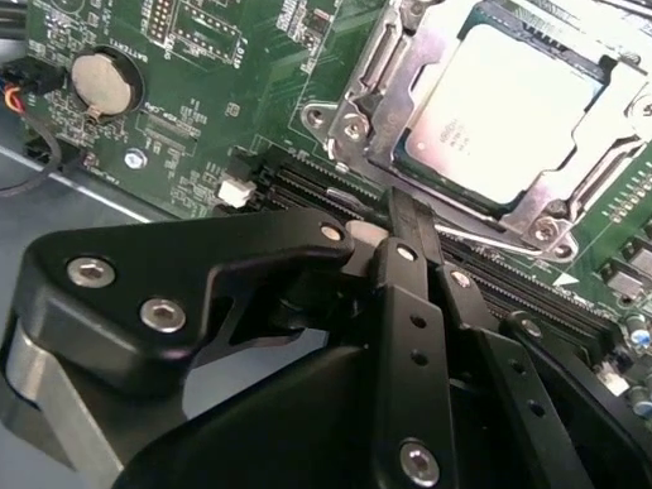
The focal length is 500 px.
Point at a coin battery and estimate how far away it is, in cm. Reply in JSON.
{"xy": [100, 82], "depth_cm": 16.1}
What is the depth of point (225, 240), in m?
0.091
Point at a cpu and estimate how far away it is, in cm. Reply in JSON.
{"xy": [509, 115], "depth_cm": 14.4}
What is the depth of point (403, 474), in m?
0.060
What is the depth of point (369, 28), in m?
0.145
